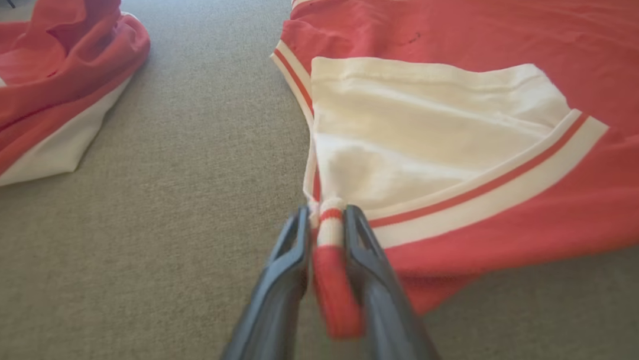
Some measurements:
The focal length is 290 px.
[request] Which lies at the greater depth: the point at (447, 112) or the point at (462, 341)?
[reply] the point at (447, 112)
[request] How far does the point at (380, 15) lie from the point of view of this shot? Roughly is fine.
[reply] 8 inches
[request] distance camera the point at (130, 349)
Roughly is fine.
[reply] 5 inches
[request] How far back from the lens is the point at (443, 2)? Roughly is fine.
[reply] 8 inches
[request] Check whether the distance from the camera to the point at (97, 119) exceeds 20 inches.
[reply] no
